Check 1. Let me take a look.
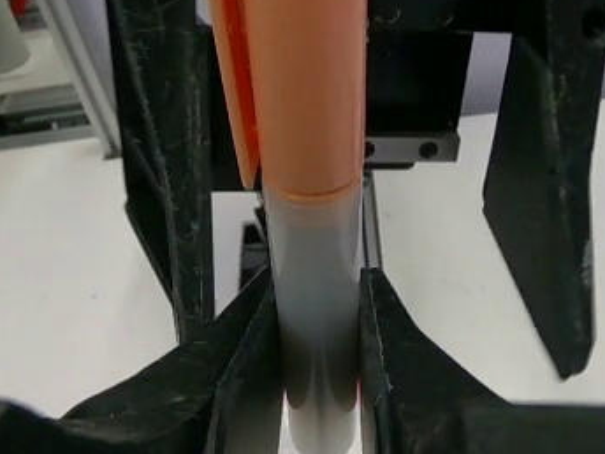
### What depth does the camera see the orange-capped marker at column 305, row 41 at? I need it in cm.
7.8

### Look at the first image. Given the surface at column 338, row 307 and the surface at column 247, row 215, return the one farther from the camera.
surface at column 247, row 215

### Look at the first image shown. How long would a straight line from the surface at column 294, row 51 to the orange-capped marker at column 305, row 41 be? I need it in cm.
0.2

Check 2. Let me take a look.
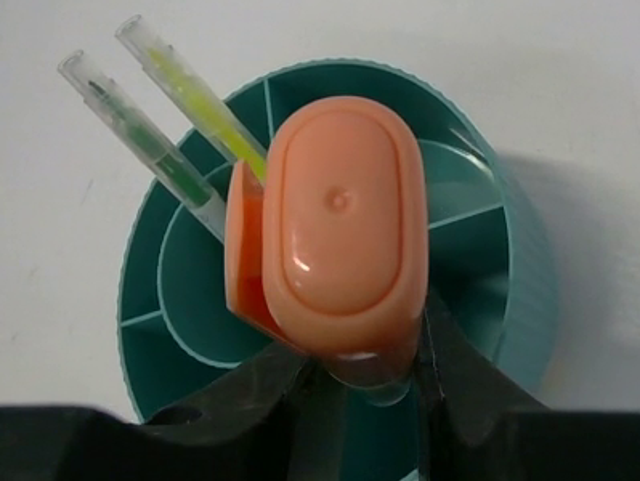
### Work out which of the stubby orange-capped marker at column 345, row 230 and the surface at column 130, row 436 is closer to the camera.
surface at column 130, row 436

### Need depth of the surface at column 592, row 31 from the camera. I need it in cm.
26.4

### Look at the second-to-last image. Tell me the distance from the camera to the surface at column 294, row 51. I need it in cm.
7.9

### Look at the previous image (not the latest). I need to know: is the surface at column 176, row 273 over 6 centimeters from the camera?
Yes.

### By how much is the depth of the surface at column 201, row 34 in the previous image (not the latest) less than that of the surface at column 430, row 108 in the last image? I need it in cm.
5.2

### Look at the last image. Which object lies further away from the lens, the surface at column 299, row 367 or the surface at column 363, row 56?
surface at column 363, row 56

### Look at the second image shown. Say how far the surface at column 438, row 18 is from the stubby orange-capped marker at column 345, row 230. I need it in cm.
25.0

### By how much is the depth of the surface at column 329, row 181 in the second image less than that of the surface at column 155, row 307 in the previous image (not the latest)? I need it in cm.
58.7

